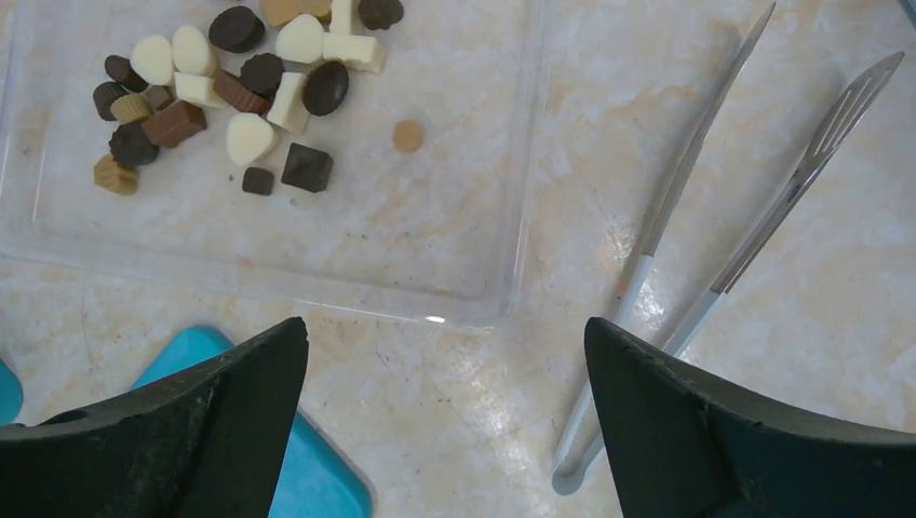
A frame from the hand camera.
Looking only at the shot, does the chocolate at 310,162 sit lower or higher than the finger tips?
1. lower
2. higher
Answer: 2. higher
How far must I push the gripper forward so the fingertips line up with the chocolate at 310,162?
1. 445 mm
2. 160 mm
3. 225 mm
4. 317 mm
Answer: 2. 160 mm
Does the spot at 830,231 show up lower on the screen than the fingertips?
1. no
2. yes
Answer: 1. no
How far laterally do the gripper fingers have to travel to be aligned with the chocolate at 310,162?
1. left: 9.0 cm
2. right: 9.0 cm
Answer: 1. left: 9.0 cm
